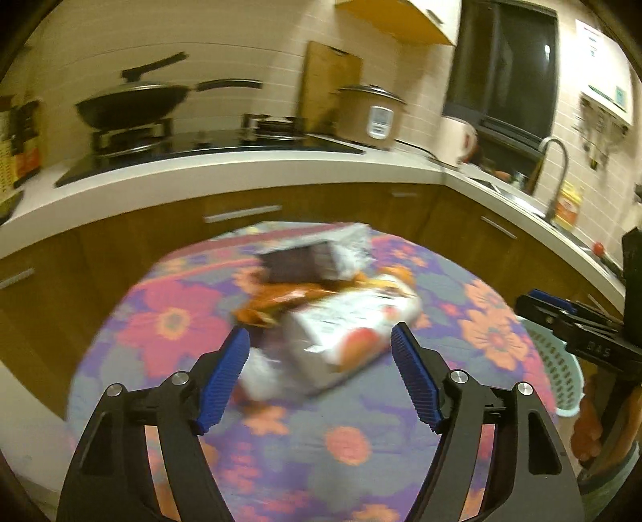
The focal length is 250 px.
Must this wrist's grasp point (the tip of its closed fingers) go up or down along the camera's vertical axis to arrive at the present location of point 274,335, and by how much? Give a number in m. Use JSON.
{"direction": "down", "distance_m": 0.020}

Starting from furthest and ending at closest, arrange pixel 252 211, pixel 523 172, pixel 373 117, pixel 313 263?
pixel 523 172 > pixel 373 117 > pixel 252 211 > pixel 313 263

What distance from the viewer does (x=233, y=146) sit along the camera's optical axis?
41.4 cm

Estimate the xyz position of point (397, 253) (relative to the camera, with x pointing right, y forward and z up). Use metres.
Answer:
(0.132, 0.410, 0.020)

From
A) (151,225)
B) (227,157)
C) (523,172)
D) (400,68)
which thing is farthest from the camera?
(400,68)

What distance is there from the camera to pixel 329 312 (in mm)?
196

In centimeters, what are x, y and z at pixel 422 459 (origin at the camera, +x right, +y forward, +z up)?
(8.7, 14.9, -16.5)

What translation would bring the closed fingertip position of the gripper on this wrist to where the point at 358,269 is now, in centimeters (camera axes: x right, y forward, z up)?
(3.4, 9.4, 3.2)

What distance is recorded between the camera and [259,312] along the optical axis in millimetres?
199

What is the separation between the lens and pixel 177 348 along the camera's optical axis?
20.7cm

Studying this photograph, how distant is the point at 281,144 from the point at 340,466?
574mm

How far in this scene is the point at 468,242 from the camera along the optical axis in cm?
80.1

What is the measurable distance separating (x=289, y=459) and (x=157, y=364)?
0.492ft

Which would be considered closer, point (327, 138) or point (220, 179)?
point (220, 179)

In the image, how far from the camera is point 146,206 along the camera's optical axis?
0.291 m

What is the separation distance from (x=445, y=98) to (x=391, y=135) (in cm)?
88.1

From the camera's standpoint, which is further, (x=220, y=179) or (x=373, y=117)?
(x=373, y=117)

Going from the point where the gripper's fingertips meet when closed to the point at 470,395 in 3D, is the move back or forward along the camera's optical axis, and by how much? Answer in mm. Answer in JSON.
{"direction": "back", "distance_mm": 70}

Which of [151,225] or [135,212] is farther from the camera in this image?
[151,225]

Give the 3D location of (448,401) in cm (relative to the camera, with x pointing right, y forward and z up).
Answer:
(4.1, 6.2, -4.3)

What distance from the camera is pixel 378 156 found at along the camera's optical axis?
660 millimetres

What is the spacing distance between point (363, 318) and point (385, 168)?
493mm

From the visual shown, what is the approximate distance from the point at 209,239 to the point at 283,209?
16.3 cm

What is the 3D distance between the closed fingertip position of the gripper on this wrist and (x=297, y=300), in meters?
0.080

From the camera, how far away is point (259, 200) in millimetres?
428

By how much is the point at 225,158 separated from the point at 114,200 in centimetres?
19.8

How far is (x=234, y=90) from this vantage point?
2.360ft
